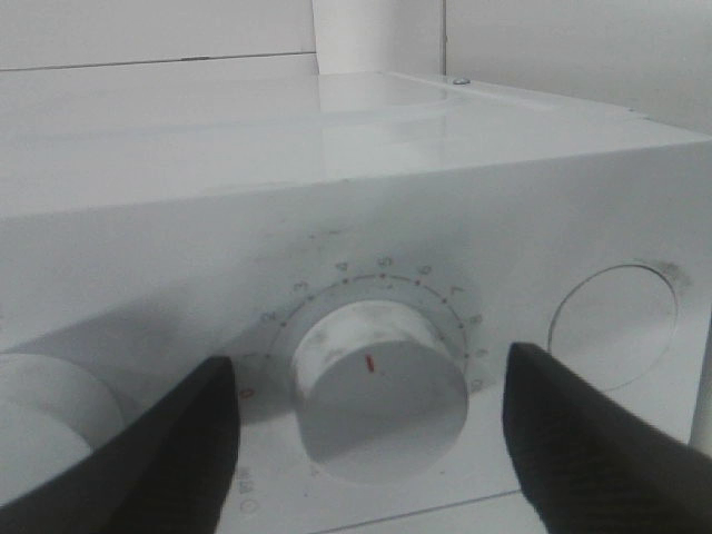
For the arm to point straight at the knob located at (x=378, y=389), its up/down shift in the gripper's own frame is 1.4 centimetres up.
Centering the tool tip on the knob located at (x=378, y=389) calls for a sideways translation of 0.3 centimetres right.
